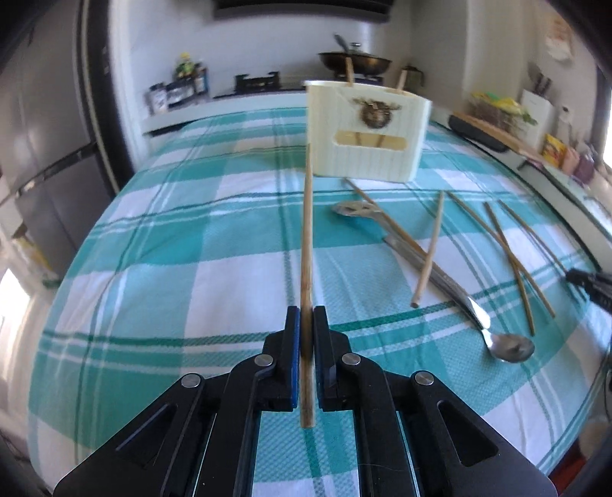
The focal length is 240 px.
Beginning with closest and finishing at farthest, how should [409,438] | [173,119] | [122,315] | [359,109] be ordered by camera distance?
1. [409,438]
2. [122,315]
3. [359,109]
4. [173,119]

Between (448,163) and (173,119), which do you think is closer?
(448,163)

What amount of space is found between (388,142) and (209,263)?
0.25m

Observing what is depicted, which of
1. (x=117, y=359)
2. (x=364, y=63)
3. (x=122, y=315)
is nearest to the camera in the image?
(x=117, y=359)

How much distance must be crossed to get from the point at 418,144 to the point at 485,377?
0.907 feet

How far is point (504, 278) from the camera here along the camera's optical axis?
17.9 centimetres

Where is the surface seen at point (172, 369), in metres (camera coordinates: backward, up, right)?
(-0.127, -0.078, -0.088)

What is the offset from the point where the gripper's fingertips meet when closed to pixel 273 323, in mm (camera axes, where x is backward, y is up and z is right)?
(-27, -14, -21)

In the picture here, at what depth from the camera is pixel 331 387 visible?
0.07m

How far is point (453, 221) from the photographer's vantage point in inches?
9.60

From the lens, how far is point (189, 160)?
0.37 m

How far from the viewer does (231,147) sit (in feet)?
1.32

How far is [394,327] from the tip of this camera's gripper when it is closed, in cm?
7.1

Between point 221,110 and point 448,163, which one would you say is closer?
point 448,163

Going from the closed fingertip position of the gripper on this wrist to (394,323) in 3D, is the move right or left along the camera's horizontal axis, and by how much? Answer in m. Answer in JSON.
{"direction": "right", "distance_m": 0.066}

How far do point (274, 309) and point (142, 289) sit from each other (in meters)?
0.12

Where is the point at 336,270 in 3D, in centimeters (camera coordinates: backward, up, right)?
(-19.3, -1.4, 2.6)

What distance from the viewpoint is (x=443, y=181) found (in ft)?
1.06

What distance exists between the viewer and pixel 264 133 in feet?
1.51

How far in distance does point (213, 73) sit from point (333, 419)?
1385mm

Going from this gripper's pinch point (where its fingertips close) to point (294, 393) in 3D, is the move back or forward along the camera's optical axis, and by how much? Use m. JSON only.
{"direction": "back", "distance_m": 0.067}

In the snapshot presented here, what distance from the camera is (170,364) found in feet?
0.42

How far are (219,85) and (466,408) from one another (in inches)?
54.74

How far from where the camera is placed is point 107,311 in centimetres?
15.1

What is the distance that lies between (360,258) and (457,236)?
0.13 m

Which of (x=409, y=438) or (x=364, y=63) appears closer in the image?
(x=409, y=438)

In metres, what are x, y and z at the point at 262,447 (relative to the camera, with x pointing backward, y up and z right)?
(-0.097, -0.108, -0.023)
